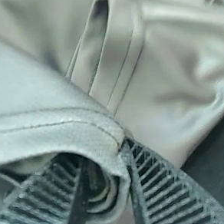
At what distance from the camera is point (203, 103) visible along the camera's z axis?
0.165 m

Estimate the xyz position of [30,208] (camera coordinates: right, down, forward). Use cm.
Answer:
(-1.9, 2.2, 8.5)

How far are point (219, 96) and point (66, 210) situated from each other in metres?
0.105

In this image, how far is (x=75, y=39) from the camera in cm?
17.1

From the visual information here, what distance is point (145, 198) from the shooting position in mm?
90

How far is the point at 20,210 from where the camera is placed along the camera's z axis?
84 mm

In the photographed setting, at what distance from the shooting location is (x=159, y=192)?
92mm

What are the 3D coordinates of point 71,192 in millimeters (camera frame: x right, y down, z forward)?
(-11, 21, 93)

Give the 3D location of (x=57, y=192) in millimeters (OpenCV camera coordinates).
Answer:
(-14, 20, 92)

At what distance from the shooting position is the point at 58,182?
3.79 inches

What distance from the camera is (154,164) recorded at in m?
0.103

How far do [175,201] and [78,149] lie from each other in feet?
0.119

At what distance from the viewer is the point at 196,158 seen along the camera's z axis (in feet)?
0.648

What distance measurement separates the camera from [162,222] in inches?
3.20

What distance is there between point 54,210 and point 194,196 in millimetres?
34
